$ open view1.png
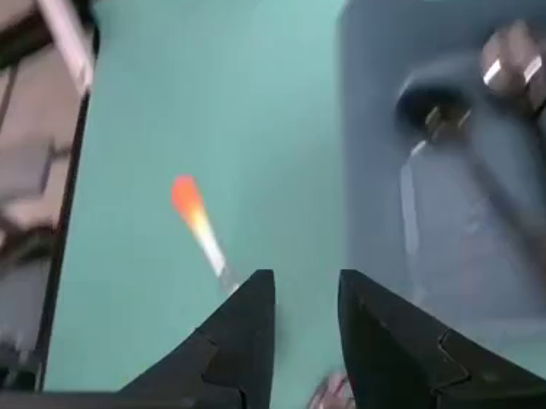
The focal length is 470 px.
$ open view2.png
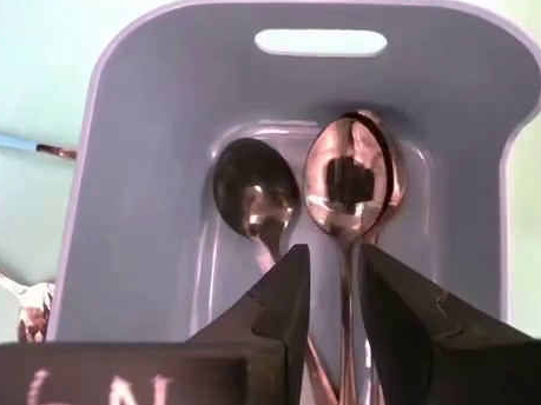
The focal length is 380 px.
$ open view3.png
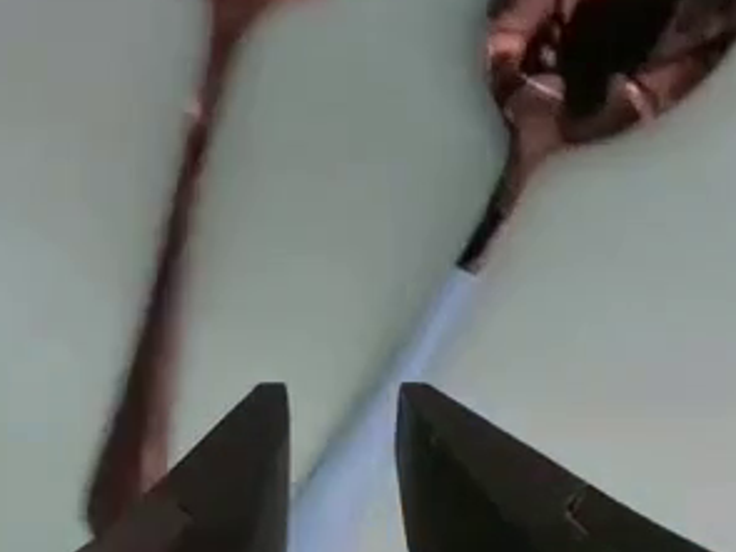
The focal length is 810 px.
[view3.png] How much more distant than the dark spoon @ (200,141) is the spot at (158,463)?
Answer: Relative to the camera, the spot at (158,463) is deeper than the dark spoon @ (200,141) by 2.7 cm.
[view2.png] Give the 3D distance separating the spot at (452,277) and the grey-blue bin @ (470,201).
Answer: The direct distance between the spot at (452,277) and the grey-blue bin @ (470,201) works out to 3.5 cm.
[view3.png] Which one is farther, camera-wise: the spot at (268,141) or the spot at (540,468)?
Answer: Ranking the spot at (268,141) and the spot at (540,468) by depth, the farther comes out as the spot at (268,141).
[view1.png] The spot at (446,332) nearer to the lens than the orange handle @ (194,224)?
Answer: yes
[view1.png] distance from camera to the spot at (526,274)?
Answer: Seen from the camera, the spot at (526,274) lies at a depth of 24.2 cm.
